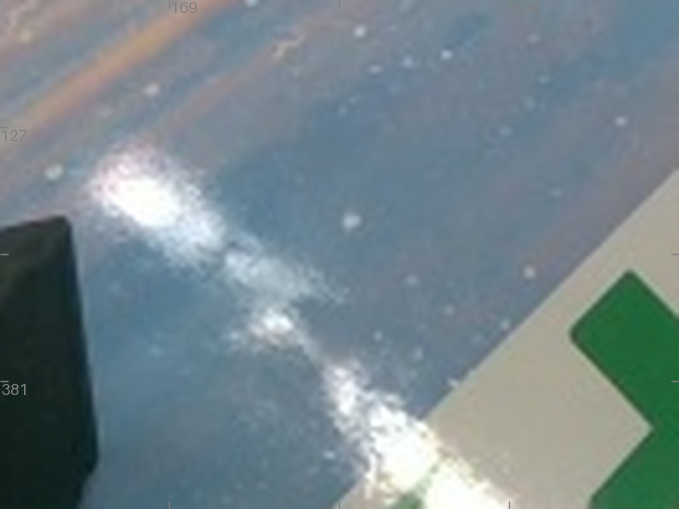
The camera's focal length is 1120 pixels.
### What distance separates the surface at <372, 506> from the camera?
Roughly 97 millimeters.

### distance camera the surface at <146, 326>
Roughly 110 millimeters.

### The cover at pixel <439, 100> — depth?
Roughly 120 millimeters.

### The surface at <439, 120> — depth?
Roughly 118 millimeters.

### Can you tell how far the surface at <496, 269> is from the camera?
Roughly 108 millimeters.

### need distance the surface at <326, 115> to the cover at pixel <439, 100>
Roughly 12 millimeters.

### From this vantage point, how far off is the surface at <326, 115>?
Roughly 121 millimeters.

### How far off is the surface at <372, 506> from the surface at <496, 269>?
Roughly 26 millimeters.

